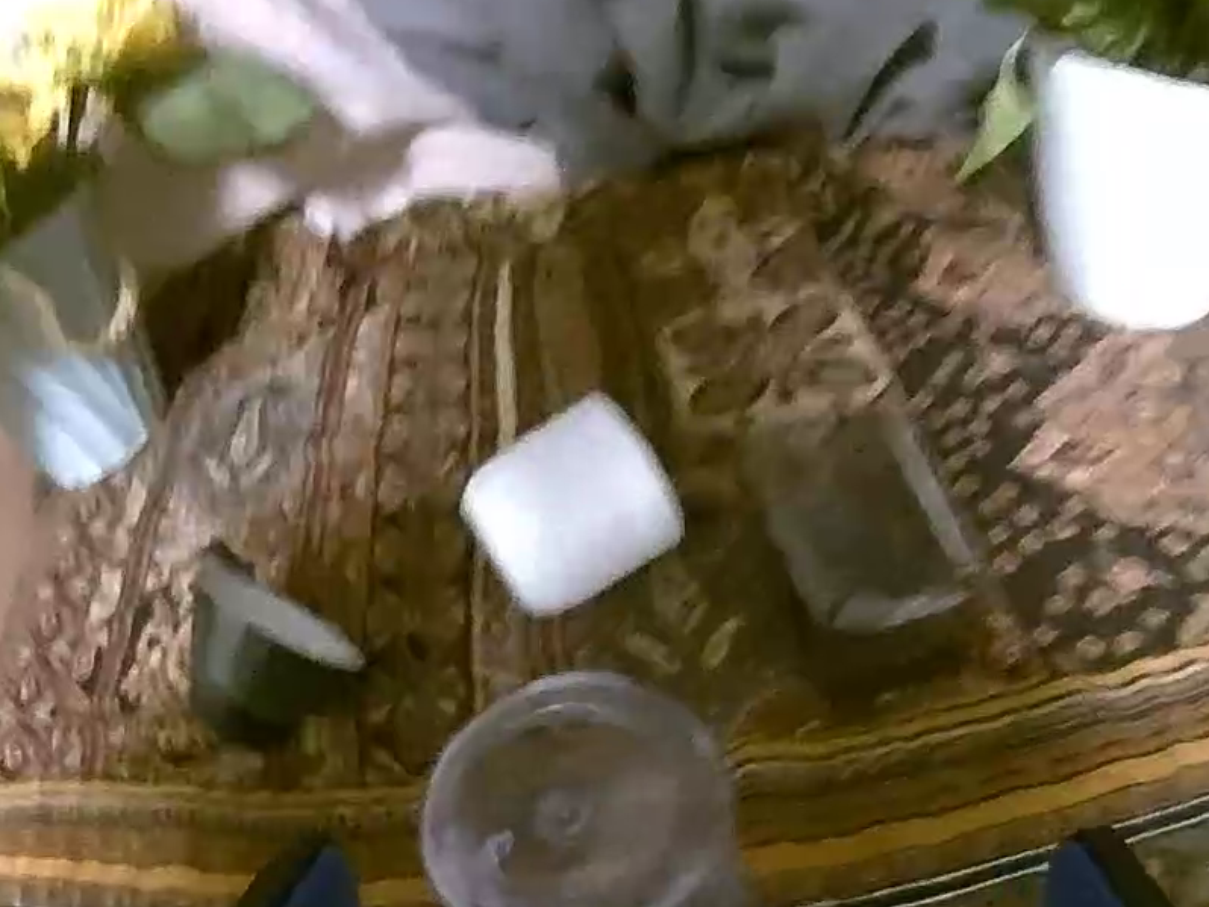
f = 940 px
If the dark green cup at (261, 648) tows the white cup at (570, 501) behind it, which way is the pair heading in the image, right or left? -> left
If things can only be pushed leftward in the camera's view, which of the sunflower vase or the dark green cup at (261, 648) should be pushed to widen the gap between them? -> the sunflower vase
Asked which side of the sunflower vase the white cup at (570, 501) is on, which answer would be a lie, left or right? -> left
If the photo is trimmed a little at a time from the bottom, which of the sunflower vase or the dark green cup at (261, 648) gets cut off first? -> the dark green cup
